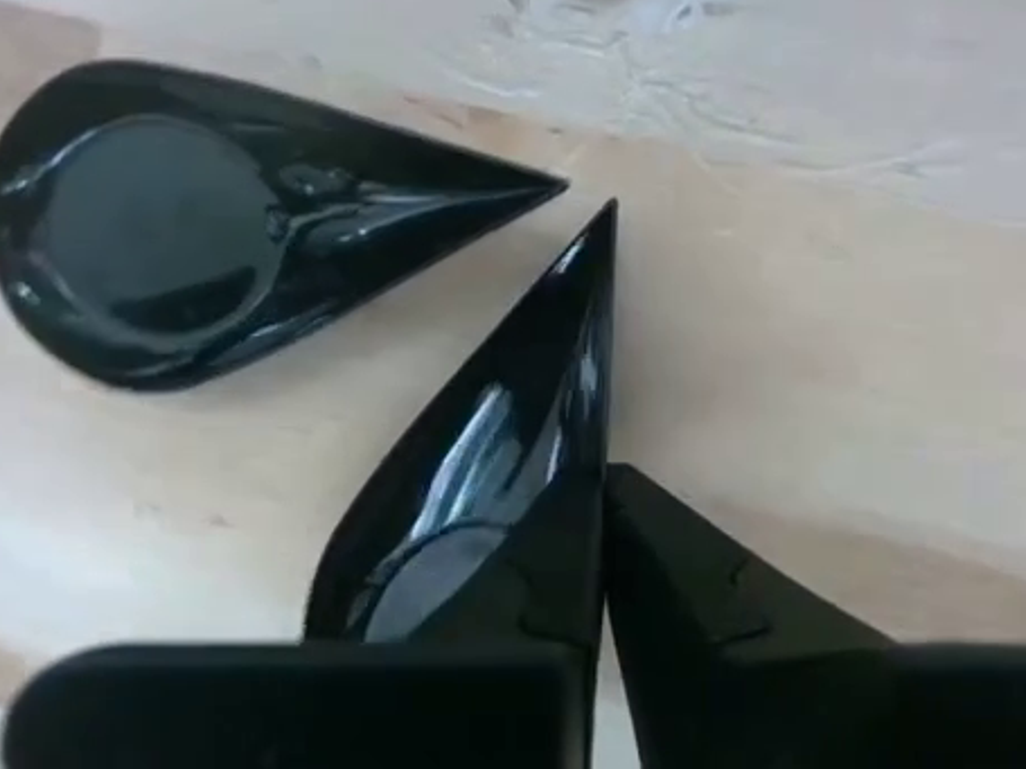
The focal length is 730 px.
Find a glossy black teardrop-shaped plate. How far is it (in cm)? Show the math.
Position in the image: (210, 208)
Opposite edges: (221, 373), (297, 99)
Size in pixels = √((297 − 221)² + (373 − 99)²) = 284 px
Physical size ≈ 4.6 cm
Depth = focal length × physical size / size in pixels = 730 × 4.6 / 284 = 11.8 cm
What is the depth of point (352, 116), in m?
0.113
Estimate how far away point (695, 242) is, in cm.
11.8
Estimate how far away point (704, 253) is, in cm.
11.8
